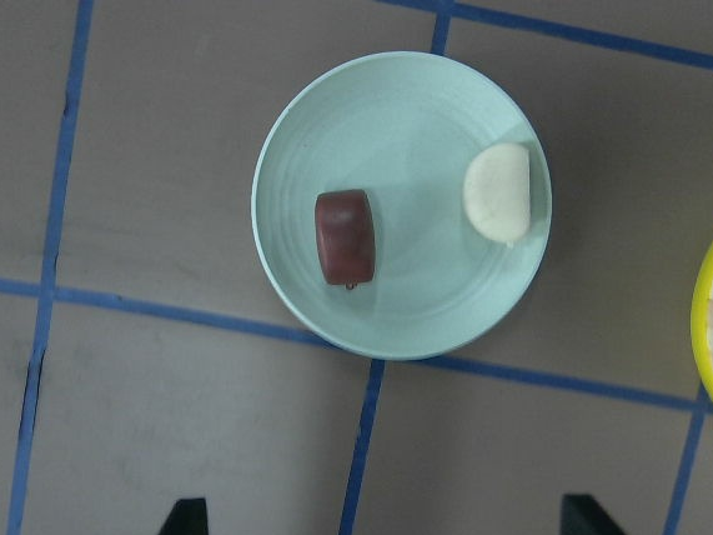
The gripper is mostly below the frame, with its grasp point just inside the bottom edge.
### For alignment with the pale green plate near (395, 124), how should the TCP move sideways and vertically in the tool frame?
Right 0.030 metres, up 0.156 metres.

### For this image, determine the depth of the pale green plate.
0.410 metres.

